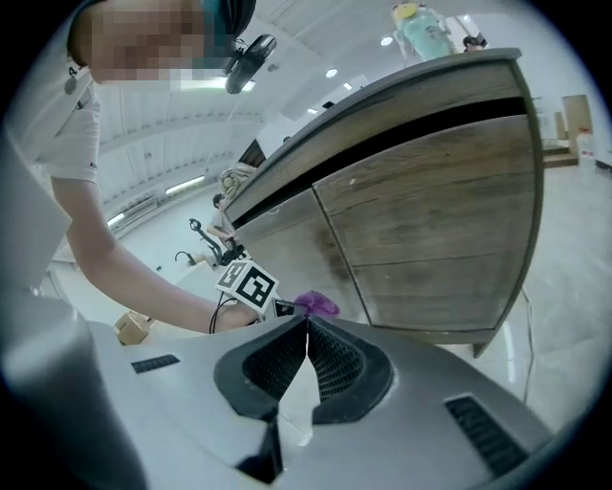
**Question:** Tell me the distance from the viewpoint to point 323,190.
1) 13 cm 2) 26 cm 3) 7 cm 4) 4 cm
**Answer:** 2

**Question:** Which is closest to the camera between point 252,272 and point 187,196?
1) point 252,272 2) point 187,196
**Answer:** 1

**Question:** how far away is point 314,161 from point 323,190
1) 6 cm 2) 11 cm 3) 3 cm
**Answer:** 1

**Question:** Work out whether point 314,161 or point 417,298 is the more distant one.
1) point 417,298 2) point 314,161
**Answer:** 1

**Question:** What's the distance to point 186,163 from the camera position?
1) 130 cm 2) 589 cm 3) 277 cm 4) 1254 cm
**Answer:** 3

**Question:** Tell me the distance from the viewpoint to point 265,186.
1) 53 cm 2) 31 cm 3) 19 cm
**Answer:** 2

